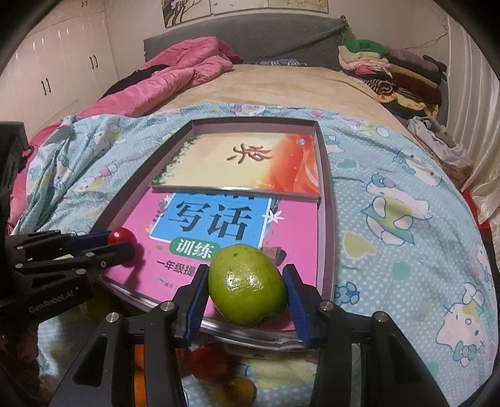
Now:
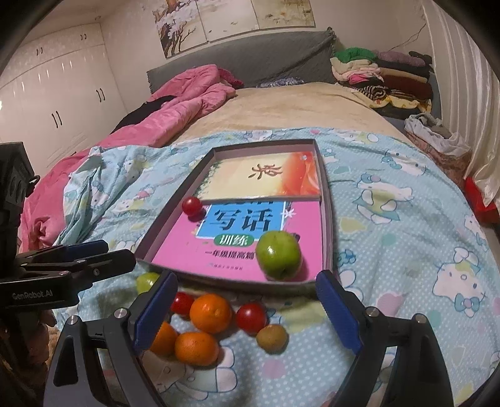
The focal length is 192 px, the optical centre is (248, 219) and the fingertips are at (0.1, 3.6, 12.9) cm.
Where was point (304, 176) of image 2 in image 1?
[299, 166]
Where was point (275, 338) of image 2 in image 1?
[237, 399]
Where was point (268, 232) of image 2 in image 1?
[237, 244]
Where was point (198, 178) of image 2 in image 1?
[166, 156]
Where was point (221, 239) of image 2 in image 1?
[178, 245]
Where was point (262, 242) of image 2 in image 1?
[220, 262]
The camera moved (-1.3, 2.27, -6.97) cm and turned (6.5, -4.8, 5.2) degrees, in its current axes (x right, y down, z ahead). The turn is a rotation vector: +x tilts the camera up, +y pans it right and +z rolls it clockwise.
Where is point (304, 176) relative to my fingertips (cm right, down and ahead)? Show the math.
In image 1: (299, 166)
Lens distortion: small
With the camera's turn undone = (299, 166) rotated by (-6.5, 4.8, -5.2) degrees = (311, 183)
Shift in x = 311 − 304 = 7 px, too small to triangulate
Depth by eye ≈ 28.4 cm
Right of the camera ≈ 8.7 cm
Down from the camera ≈ -6.7 cm
Offset = (right, down, depth) − fingertips = (8.7, -6.7, 28.4) − (0.1, 3.6, 12.9) = (8.6, -10.3, 15.5) cm
Is that point where the fingertips would close? no
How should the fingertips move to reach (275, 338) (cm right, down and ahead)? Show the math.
In image 1: (237, 399)
Lens distortion: too large to triangulate
Depth by eye ≈ 13.7 cm
Right of the camera ≈ 2.3 cm
Down from the camera ≈ 9.9 cm
Offset = (right, down, depth) − fingertips = (2.3, 9.9, 13.7) − (0.1, 3.6, 12.9) = (2.2, 6.3, 0.8) cm
Is that point where the fingertips would close? no
